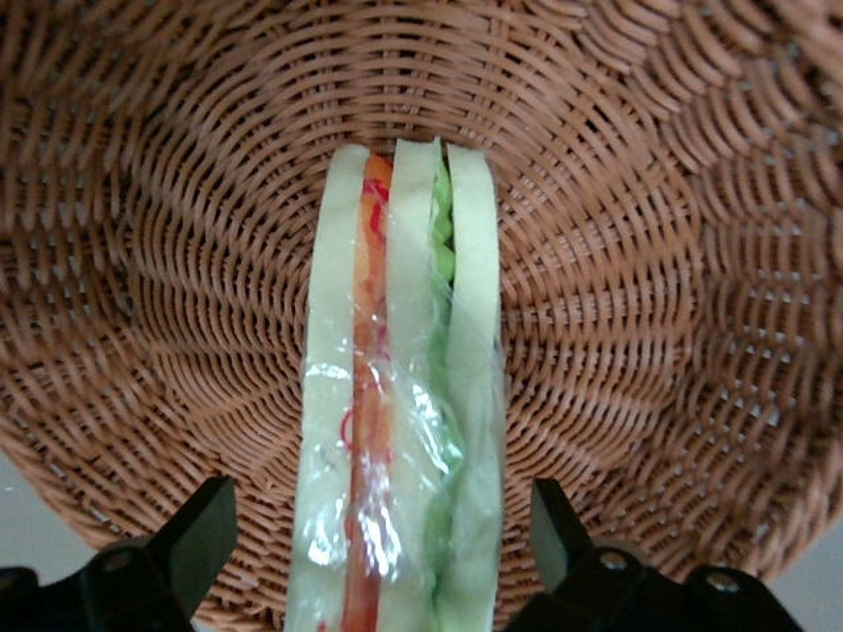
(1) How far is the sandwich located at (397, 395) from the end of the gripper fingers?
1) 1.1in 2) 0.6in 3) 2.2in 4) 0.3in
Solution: 3
